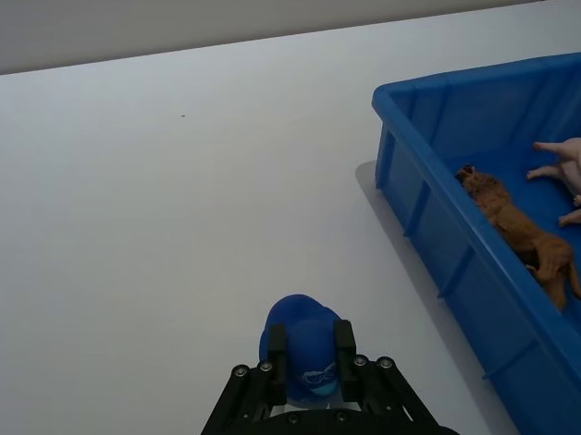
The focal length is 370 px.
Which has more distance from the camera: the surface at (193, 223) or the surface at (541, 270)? surface at (193, 223)
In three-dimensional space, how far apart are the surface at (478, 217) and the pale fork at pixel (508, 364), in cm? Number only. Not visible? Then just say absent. absent
